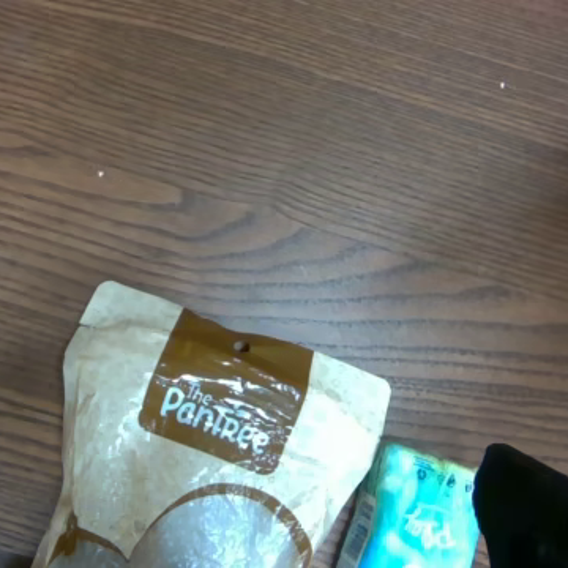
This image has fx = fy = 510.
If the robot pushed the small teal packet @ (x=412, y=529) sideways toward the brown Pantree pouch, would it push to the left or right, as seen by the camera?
left
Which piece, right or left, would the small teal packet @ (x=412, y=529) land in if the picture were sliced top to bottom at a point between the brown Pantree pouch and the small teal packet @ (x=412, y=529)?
right
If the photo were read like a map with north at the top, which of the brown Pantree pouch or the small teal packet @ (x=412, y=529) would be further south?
the small teal packet
